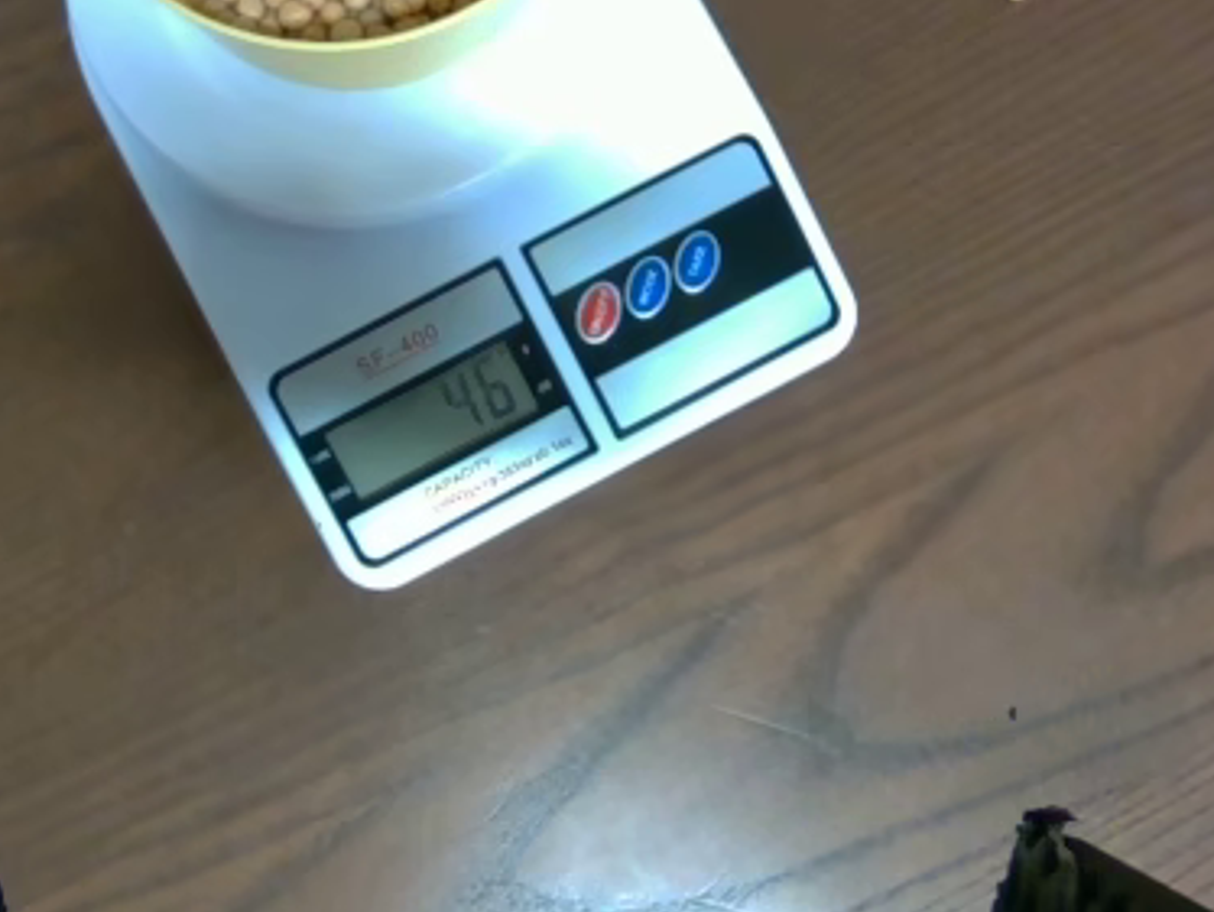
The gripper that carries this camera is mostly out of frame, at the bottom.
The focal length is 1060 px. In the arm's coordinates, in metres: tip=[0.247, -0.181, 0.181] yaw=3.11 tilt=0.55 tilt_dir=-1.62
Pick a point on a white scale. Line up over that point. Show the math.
White scale: pixel (485, 342)
Spot straight below the gripper: (492, 714)
Error right in the image ≈ -0.003 m
Error up in the image ≈ 0.096 m
Image right, in the arm's axes = (cos(yaw), sin(yaw)) = (cos(3.11), sin(3.11)) = (-1.000, 0.032)
Image up, in the arm's axes = (-sin(yaw), cos(yaw)) = (-0.032, -1.000)
Move = error right · image right + error up · image up = -0.003 · (-1.000, 0.032) + 0.096 · (-0.032, -1.000) = (0.000, -0.096) m
Goal = tip + move = (0.247, -0.181) + (0.000, -0.096) = (0.247, -0.277) m
Length of the move = √(0.000² + (-0.096)²) = 0.096 m
Lined up already (within 0.02 m)? 0.096 ≥ 0.02, so no
